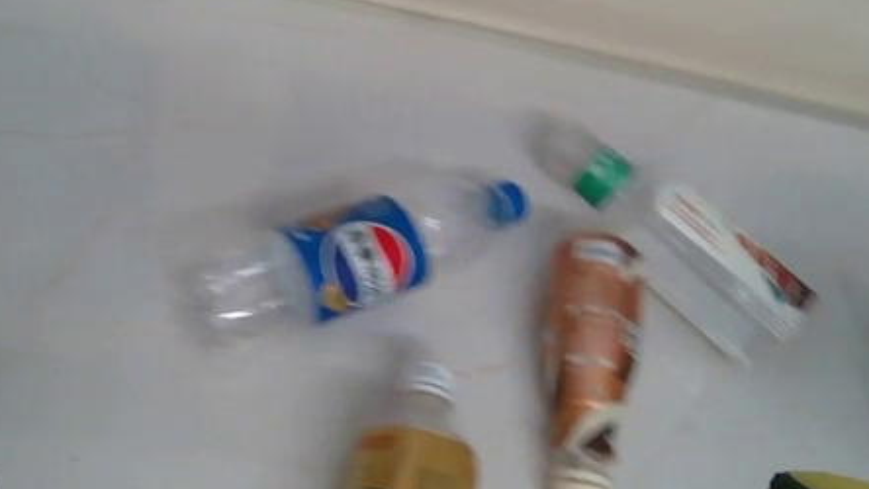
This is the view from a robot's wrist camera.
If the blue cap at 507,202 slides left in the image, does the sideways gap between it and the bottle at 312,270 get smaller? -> Yes.
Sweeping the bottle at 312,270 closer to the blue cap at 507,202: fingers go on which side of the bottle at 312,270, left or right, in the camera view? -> Left.
